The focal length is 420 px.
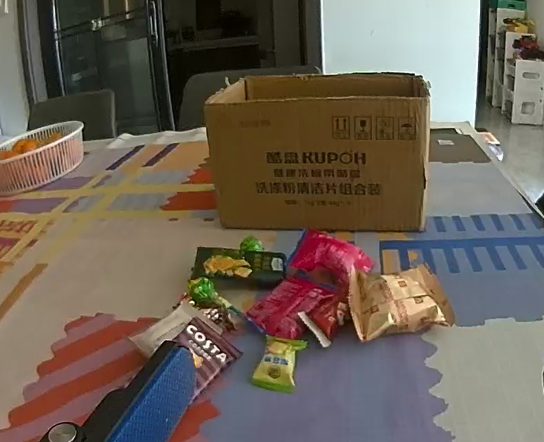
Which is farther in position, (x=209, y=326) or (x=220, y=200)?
(x=220, y=200)

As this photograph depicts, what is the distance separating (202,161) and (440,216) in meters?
0.426

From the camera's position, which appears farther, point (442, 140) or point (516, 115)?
point (516, 115)

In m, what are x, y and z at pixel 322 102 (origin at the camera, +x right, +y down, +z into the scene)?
(0.046, -0.113, 0.392)

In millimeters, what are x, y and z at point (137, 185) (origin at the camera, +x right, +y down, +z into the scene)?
(-223, -57, 672)

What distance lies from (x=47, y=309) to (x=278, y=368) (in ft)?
0.874

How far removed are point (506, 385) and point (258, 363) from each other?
180mm

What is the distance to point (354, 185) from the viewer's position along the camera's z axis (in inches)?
16.84

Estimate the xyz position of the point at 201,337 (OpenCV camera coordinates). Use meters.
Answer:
(-0.055, 0.086, 0.309)

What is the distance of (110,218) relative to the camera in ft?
1.867

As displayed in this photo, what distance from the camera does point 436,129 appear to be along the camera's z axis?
769 millimetres

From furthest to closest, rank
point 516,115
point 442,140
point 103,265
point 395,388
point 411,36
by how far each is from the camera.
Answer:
point 516,115 → point 411,36 → point 442,140 → point 103,265 → point 395,388

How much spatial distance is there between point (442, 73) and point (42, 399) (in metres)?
1.570

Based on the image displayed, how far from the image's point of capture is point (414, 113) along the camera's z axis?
37.3cm

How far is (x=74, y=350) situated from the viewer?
13.29 inches

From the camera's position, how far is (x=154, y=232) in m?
0.513

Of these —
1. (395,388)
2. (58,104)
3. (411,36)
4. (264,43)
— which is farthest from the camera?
(264,43)

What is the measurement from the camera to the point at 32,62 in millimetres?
1846

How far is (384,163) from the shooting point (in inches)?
15.99

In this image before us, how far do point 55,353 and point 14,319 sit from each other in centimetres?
9.4

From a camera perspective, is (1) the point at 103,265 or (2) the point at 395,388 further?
(1) the point at 103,265

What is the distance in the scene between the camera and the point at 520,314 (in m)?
0.299

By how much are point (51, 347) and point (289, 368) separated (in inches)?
8.95
